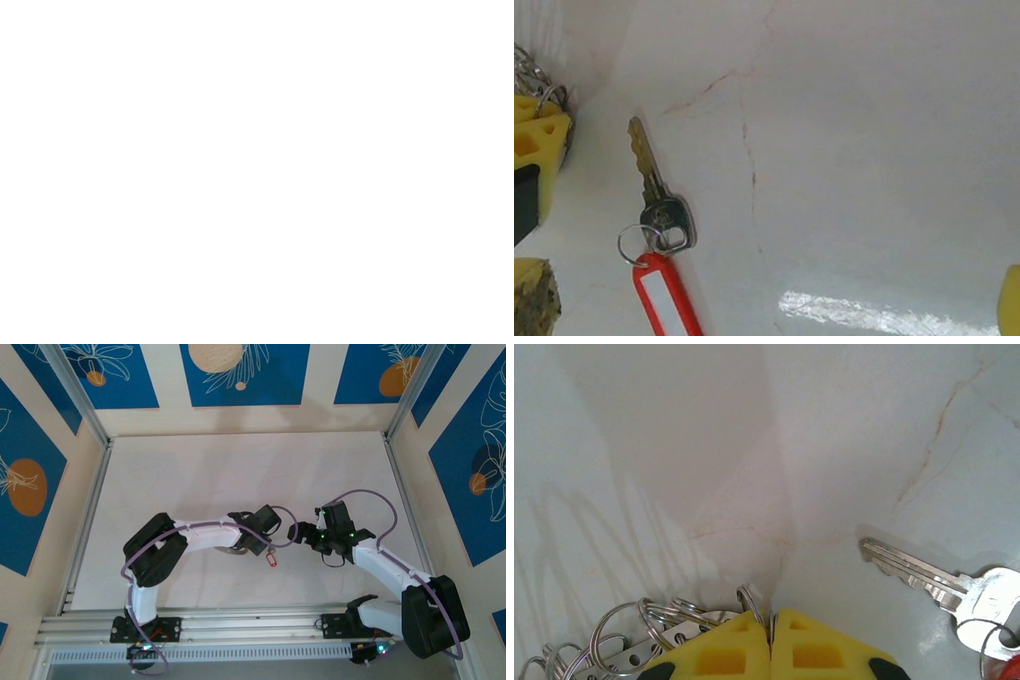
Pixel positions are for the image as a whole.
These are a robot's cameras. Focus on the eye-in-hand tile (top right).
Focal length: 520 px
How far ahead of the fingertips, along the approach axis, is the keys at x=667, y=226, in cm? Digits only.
7.8
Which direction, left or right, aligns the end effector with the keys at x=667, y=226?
left
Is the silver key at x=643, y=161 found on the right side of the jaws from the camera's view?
no
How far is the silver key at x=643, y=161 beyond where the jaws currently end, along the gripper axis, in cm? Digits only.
9.4
